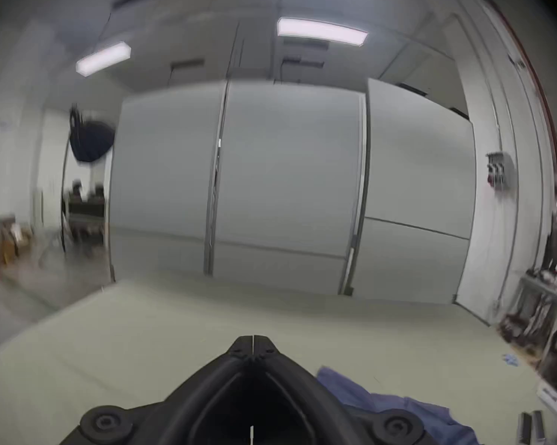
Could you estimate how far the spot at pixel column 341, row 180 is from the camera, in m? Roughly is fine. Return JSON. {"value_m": 1.39}
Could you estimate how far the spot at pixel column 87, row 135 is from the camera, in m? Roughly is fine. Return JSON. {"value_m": 1.99}
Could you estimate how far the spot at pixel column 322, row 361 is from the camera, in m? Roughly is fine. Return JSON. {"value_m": 0.51}
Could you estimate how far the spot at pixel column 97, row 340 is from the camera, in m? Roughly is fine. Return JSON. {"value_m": 0.36}
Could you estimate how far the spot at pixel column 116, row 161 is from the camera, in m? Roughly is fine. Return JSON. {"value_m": 1.42}
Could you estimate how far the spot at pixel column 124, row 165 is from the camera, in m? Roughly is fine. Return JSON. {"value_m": 1.42}
